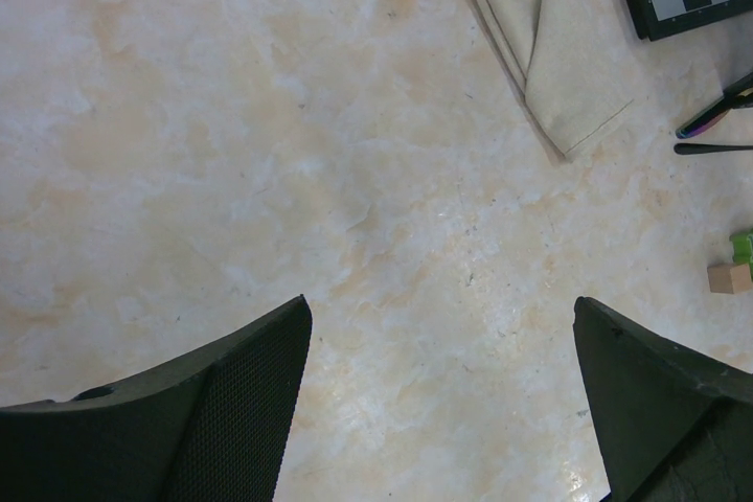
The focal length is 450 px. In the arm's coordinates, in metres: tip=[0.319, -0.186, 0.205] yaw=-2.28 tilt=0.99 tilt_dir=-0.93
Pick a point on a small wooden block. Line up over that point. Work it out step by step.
Small wooden block: at (729, 276)
Going straight down, the gripper lands at: (359, 299)
Error right in the picture ~ 0.339 m
Error up in the picture ~ 0.021 m
Picture right, in the arm's axes = (cos(yaw), sin(yaw)) = (cos(-2.28), sin(-2.28)) = (-0.651, -0.759)
Picture up, in the arm's axes = (-sin(yaw), cos(yaw)) = (0.759, -0.651)
Move = error right * picture right + error up * picture up = 0.339 * (-0.651, -0.759) + 0.021 * (0.759, -0.651) = (-0.205, -0.271) m
Target = tip + move = (0.319, -0.186) + (-0.205, -0.271) = (0.114, -0.457) m
Length of the move = sqrt((-0.205)**2 + (-0.271)**2) = 0.340 m
Lined up to begin with (within 0.02 m)? 0.340 >= 0.02, so no
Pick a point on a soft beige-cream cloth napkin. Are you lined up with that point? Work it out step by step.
Soft beige-cream cloth napkin: at (556, 52)
Going straight down, the gripper lands at: (359, 299)
Error right in the picture ~ 0.145 m
Error up in the picture ~ 0.194 m
Picture right, in the arm's axes = (cos(yaw), sin(yaw)) = (cos(-2.28), sin(-2.28)) = (-0.651, -0.759)
Picture up, in the arm's axes = (-sin(yaw), cos(yaw)) = (0.759, -0.651)
Move = error right * picture right + error up * picture up = 0.145 * (-0.651, -0.759) + 0.194 * (0.759, -0.651) = (0.053, -0.236) m
Target = tip + move = (0.319, -0.186) + (0.053, -0.236) = (0.372, -0.422) m
Length of the move = sqrt(0.053**2 + (-0.236)**2) = 0.242 m
Lined up (within 0.02 m)? 0.242 >= 0.02, so no
